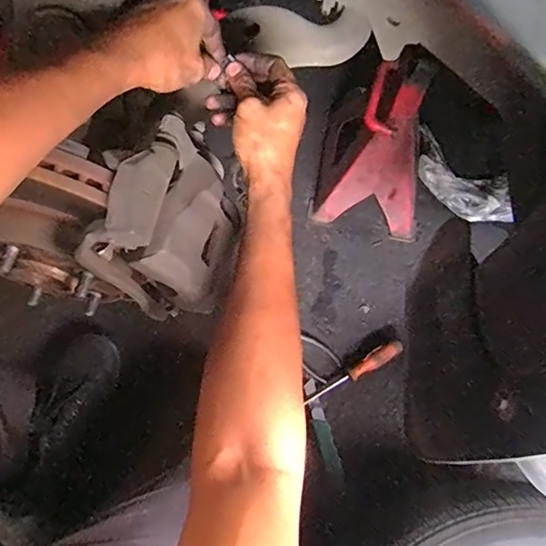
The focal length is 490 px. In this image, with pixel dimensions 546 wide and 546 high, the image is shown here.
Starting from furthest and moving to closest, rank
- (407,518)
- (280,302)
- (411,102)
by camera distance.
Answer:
1. (411,102)
2. (407,518)
3. (280,302)

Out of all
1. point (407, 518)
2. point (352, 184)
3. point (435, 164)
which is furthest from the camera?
point (435, 164)

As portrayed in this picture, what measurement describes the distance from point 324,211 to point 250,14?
1.234 ft

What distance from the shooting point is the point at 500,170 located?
95.6 centimetres

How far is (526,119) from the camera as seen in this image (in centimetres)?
92.1

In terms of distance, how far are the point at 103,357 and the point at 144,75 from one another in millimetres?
504

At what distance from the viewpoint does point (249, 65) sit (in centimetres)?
49.2

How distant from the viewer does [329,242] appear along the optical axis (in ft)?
3.01

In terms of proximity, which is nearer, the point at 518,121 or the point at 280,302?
the point at 280,302

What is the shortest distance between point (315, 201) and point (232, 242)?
466 mm

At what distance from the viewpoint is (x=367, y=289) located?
2.930 feet

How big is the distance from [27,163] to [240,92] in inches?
9.10

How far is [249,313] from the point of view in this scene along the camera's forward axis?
0.40m

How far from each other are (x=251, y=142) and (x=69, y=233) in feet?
0.60

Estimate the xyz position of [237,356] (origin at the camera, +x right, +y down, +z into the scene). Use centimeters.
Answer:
(-2.8, 6.6, 38.5)

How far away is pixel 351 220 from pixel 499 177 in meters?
0.31

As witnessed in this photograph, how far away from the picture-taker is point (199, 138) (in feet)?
1.57

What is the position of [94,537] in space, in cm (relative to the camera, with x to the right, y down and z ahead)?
(-17.4, 25.7, 47.3)

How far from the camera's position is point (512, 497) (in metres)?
0.59

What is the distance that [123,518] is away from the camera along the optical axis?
492 millimetres

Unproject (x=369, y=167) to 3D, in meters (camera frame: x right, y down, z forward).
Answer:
(0.162, -0.177, 0.820)

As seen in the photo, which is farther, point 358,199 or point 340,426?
point 358,199
